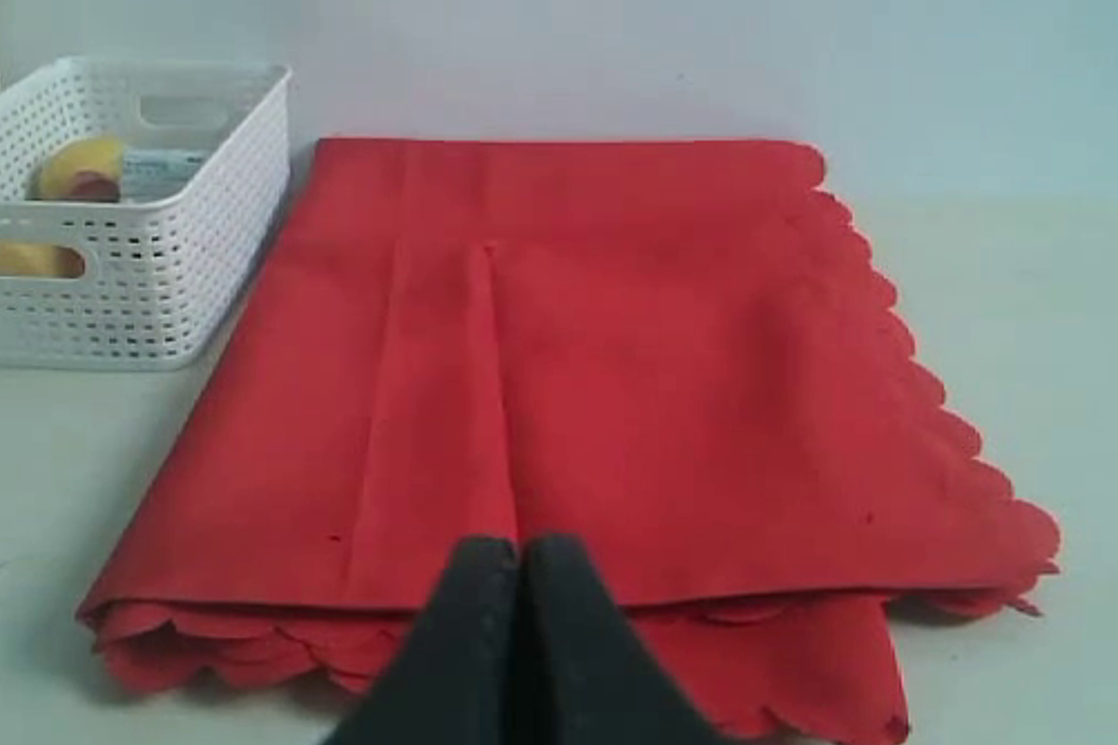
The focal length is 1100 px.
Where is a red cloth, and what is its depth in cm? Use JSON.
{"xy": [637, 349], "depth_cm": 51.3}
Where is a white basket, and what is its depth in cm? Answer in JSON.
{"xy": [166, 264], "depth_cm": 49.5}
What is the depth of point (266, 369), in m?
0.49
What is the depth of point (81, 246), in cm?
48.6
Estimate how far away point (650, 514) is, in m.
0.41
